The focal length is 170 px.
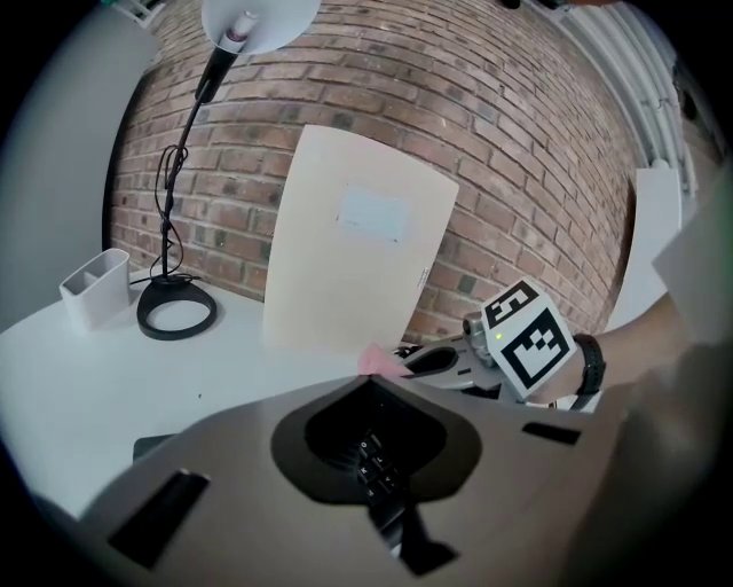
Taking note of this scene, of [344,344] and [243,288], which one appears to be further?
[243,288]

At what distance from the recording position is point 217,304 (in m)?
0.275

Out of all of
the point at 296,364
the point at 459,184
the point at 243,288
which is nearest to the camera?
the point at 296,364

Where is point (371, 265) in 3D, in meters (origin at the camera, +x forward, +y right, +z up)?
(0.243, 0.005, 0.039)

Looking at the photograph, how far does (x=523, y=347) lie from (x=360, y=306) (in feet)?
0.688

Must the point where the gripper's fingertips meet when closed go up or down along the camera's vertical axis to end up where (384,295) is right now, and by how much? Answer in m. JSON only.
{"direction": "up", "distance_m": 0.050}

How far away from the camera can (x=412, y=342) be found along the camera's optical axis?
40.7 centimetres

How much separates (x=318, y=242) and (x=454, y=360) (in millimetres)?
215

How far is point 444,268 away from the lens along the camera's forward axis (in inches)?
13.84

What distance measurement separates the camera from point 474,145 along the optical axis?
265 millimetres

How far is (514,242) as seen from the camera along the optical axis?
1.104ft

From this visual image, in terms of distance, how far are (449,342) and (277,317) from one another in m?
0.247

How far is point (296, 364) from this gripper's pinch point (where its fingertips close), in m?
0.173

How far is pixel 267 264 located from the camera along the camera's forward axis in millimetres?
329

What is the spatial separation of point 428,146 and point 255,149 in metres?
0.345

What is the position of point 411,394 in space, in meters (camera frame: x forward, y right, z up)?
(0.078, 0.022, -0.051)

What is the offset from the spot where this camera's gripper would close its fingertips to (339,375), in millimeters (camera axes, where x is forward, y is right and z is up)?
(128, -50, -68)

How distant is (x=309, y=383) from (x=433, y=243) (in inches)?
10.54

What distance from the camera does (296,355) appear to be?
244 mm

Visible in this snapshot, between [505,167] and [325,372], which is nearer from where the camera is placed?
[325,372]

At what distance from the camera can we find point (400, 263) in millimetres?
250

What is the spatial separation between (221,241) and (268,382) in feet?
1.064

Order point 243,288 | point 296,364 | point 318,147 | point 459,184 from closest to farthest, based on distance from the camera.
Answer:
point 318,147 < point 296,364 < point 459,184 < point 243,288

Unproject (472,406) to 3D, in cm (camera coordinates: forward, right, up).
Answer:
(6.3, 4.7, -5.2)

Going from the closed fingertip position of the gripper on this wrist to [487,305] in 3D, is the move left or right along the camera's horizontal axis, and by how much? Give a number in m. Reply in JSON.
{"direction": "right", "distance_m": 0.120}

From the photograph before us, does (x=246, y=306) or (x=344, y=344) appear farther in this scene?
(x=246, y=306)

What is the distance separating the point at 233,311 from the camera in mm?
279
